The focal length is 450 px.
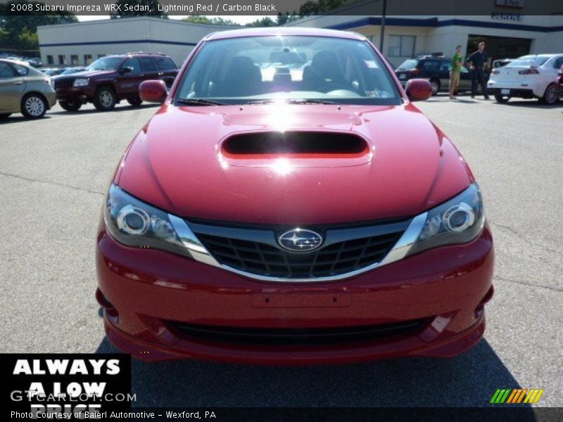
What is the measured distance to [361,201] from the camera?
172cm

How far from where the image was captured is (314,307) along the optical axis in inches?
64.8

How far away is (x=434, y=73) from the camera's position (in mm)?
18922

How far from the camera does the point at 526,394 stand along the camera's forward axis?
2025mm

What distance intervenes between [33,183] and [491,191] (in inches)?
212

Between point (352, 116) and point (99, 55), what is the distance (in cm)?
5233

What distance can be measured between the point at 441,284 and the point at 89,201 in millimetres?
4019

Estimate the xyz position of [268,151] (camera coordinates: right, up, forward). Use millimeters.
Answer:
(-59, 269, 2049)

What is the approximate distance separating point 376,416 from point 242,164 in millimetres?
1201

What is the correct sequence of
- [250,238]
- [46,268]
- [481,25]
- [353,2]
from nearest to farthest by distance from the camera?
[250,238], [46,268], [481,25], [353,2]

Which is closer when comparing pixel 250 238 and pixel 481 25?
pixel 250 238

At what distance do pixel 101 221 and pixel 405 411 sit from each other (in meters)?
1.54

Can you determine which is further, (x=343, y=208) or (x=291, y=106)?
(x=291, y=106)

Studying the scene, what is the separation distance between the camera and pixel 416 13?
33500 millimetres

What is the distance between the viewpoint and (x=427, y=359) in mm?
2242

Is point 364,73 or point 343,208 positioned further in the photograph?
point 364,73

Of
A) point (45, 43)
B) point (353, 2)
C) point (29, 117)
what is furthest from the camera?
point (45, 43)

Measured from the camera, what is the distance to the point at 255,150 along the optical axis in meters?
2.06

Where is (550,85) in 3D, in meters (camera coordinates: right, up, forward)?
(8.67, 4.05, 14.60)

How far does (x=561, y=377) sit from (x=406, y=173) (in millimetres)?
1250

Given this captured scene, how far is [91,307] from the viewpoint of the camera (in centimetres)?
270

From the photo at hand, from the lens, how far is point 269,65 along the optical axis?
313 centimetres

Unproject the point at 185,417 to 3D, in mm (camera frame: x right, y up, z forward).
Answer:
(-406, -873, 1914)
